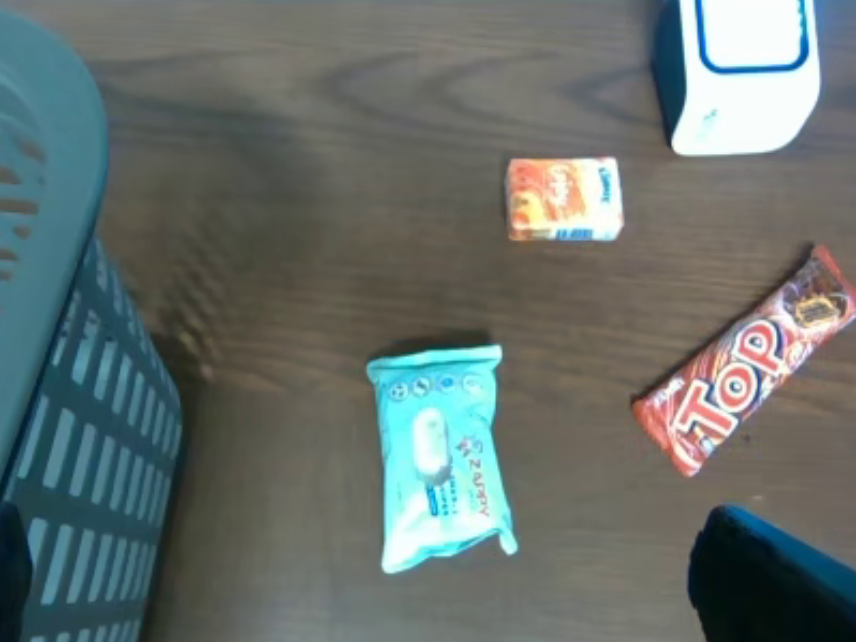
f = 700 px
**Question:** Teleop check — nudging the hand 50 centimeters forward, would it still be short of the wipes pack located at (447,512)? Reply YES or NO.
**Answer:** NO

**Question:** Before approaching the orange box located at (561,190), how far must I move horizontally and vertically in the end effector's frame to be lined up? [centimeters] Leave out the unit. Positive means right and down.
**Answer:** [+14.1, +7.1]

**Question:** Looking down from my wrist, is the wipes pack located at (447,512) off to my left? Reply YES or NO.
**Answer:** NO

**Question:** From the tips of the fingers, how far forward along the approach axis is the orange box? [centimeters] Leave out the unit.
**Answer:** 39.1

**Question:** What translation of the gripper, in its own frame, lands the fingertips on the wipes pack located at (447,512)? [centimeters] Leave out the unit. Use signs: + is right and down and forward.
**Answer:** [+5.3, +20.8, +22.9]

